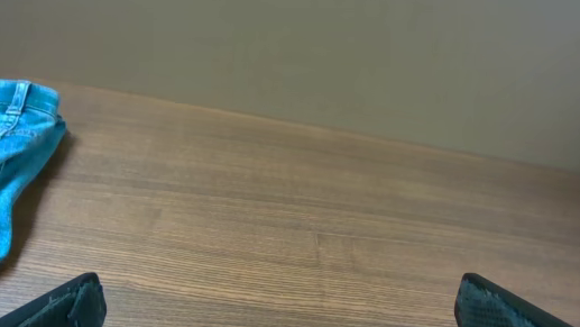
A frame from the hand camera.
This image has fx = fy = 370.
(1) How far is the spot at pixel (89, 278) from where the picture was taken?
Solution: 8.9 centimeters
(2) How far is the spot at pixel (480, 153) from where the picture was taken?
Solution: 67.2 centimeters
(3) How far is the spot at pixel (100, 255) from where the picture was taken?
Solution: 30.3 centimeters
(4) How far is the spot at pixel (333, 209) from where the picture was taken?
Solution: 43.3 centimeters
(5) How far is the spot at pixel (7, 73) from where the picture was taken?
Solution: 56.3 centimeters
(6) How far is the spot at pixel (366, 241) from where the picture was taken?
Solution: 39.4 centimeters
